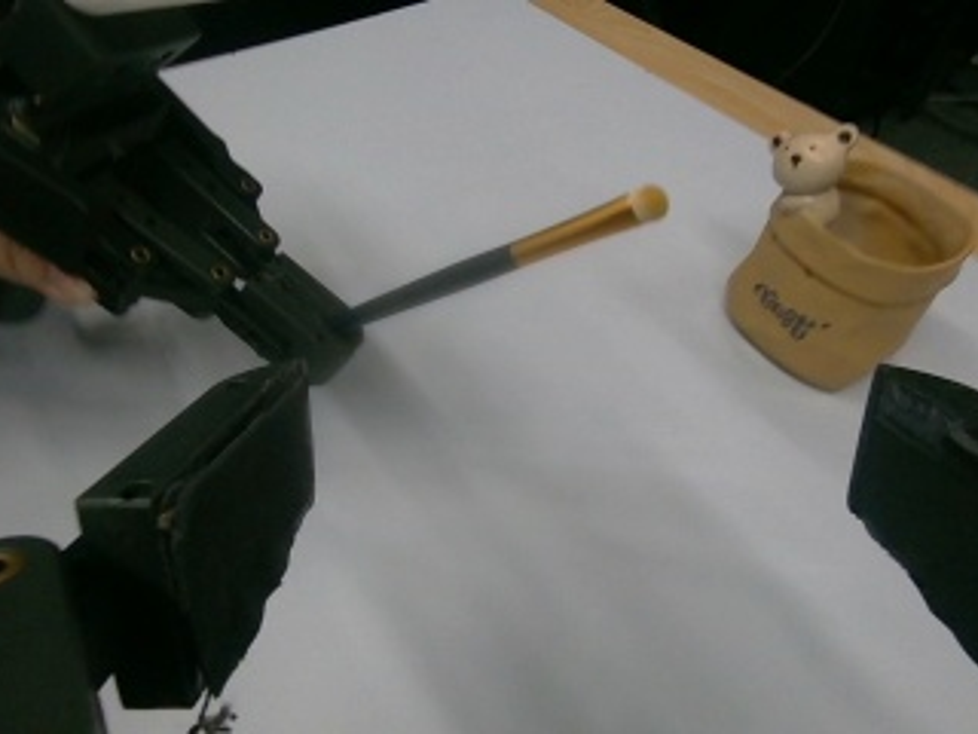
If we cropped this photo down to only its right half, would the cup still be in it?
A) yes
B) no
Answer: A)
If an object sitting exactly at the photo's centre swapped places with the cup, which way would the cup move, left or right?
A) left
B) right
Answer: A)
